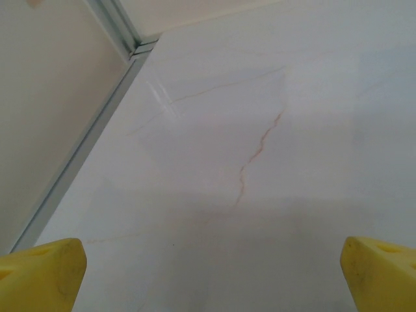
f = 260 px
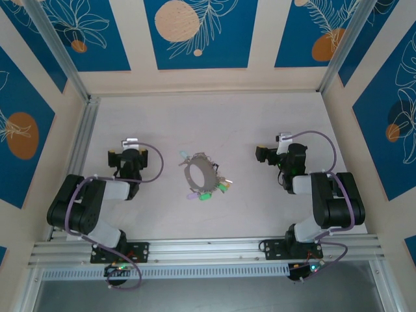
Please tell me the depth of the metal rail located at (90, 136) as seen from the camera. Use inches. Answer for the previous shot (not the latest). 13.3 in.
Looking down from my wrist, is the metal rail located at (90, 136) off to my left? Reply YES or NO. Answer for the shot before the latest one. YES.
